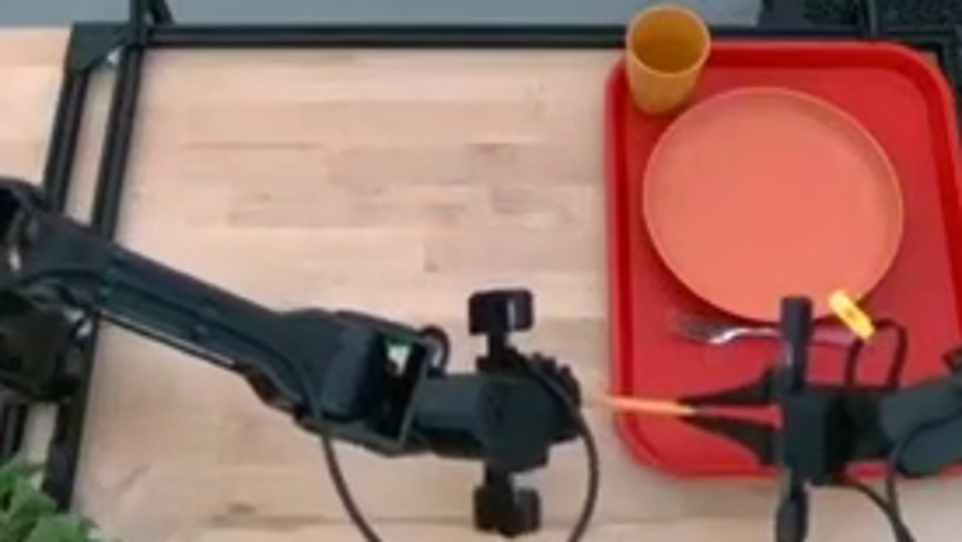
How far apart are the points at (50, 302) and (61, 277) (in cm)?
1.5
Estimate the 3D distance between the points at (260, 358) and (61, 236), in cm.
13.9
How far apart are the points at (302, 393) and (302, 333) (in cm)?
3.7
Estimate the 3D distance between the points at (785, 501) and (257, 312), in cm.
40.1
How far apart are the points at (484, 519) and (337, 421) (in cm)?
18.6
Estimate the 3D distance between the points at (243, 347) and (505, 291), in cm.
22.2
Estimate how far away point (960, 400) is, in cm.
72.2
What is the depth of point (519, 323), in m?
0.83
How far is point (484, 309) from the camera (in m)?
0.85
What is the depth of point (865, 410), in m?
0.80
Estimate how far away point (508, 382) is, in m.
0.71
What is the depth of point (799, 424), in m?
0.76
